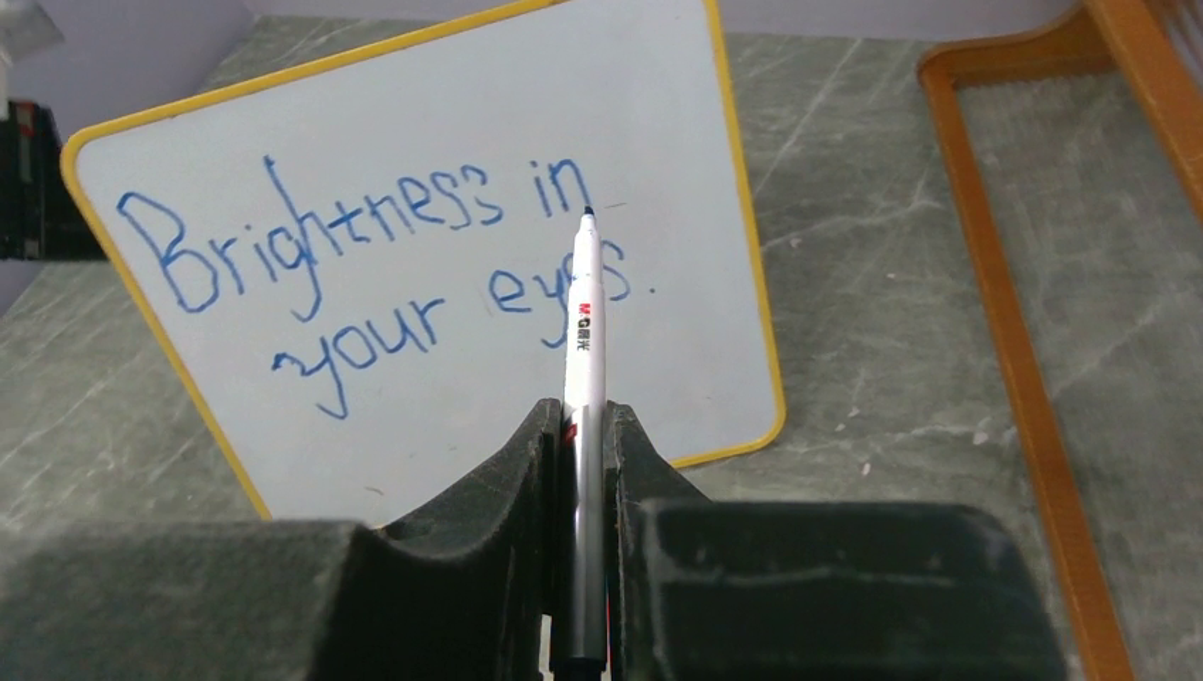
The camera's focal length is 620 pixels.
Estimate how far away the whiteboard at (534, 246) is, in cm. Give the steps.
True span: about 35.1 cm
Opposite edges: (147, 321), (749, 205)
Span in the image = sqrt((749 - 147)^2 + (321 - 205)^2) = 613 px
Distance = focal length * true span / span in the image = 620 * 35.1 / 613 = 35.5 cm
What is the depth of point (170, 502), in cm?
48.8
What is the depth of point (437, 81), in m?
0.31
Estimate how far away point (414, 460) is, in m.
0.39
